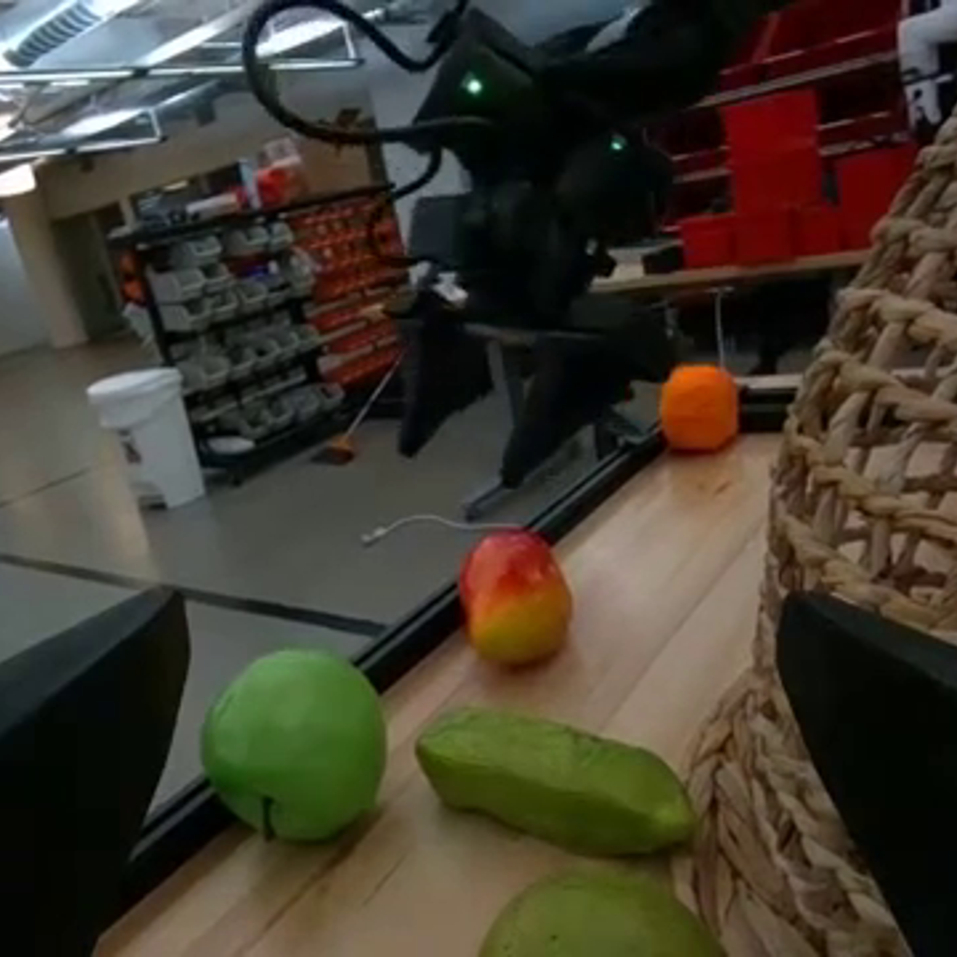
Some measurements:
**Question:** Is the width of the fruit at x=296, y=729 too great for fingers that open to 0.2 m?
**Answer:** nope

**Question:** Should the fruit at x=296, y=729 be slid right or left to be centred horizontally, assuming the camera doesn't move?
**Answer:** right

